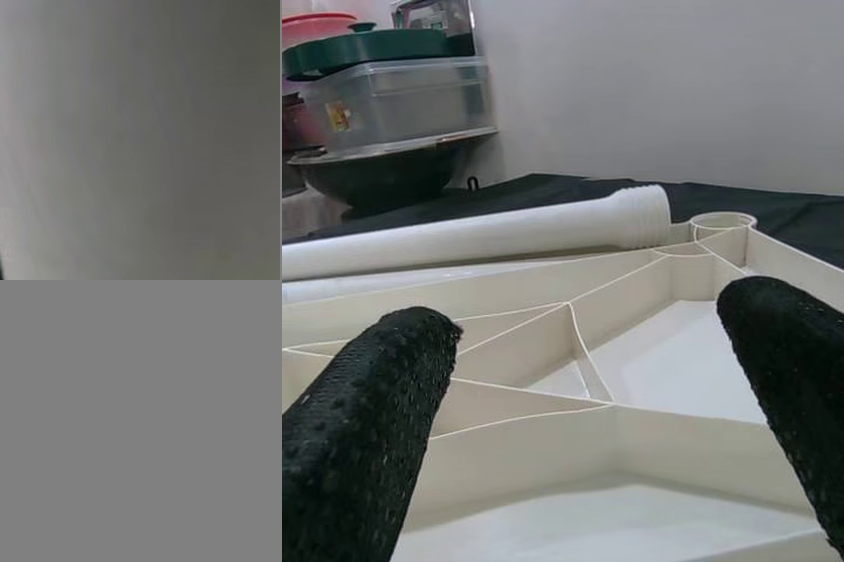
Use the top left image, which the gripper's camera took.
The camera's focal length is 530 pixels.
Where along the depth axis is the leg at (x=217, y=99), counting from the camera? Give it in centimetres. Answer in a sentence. From where the picture was taken, the leg at (x=217, y=99) is about 4.4 cm away.
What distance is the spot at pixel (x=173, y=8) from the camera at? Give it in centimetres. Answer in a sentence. Seen from the camera, the spot at pixel (x=173, y=8) lies at a depth of 4.0 cm.
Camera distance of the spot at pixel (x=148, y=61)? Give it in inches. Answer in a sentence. The spot at pixel (x=148, y=61) sits 1.7 in from the camera.
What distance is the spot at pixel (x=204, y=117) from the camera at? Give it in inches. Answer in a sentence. Relative to the camera, the spot at pixel (x=204, y=117) sits at a depth of 1.7 in.
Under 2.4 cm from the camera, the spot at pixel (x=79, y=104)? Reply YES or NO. NO
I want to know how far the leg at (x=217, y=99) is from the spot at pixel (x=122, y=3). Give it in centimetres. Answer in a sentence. The vector from the leg at (x=217, y=99) to the spot at pixel (x=122, y=3) has a length of 1.1 cm.
